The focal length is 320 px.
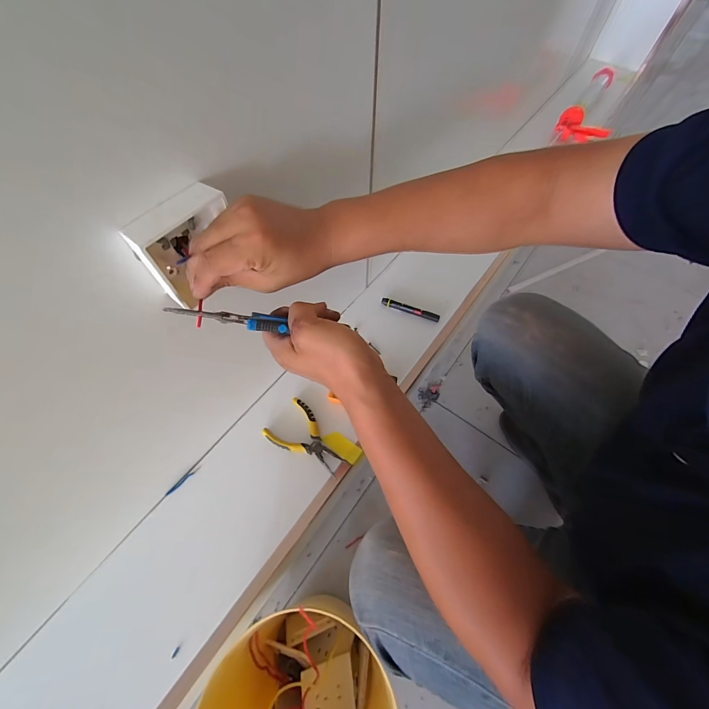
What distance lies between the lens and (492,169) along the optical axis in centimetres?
30.1

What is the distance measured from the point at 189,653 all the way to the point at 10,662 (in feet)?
0.776

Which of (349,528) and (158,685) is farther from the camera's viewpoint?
(349,528)

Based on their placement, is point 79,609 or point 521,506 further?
point 521,506

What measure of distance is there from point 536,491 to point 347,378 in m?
0.655

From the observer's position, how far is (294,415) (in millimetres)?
597

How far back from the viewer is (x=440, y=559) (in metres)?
0.238

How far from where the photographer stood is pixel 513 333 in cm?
48.1

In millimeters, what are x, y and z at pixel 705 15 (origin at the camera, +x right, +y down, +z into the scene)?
(1555, -1500, 1412)

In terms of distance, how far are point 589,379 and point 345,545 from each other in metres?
0.563

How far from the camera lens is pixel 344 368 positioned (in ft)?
0.882

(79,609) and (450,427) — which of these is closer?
(79,609)

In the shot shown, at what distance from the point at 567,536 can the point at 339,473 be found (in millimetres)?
342

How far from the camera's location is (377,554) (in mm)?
336

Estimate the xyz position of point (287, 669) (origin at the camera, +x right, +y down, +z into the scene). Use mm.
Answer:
(-109, 511, 518)

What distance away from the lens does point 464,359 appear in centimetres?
86.1

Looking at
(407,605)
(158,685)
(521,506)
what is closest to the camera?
(407,605)

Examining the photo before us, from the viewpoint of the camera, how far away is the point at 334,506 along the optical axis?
72.5cm

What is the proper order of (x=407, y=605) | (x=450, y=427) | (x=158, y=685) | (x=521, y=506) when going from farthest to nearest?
(x=450, y=427) → (x=521, y=506) → (x=158, y=685) → (x=407, y=605)

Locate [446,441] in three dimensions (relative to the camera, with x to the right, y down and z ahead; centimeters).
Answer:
(22.2, 21.1, 77.1)

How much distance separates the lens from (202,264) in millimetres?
265

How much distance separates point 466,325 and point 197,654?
86.2 centimetres

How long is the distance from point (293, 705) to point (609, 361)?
2.231 feet
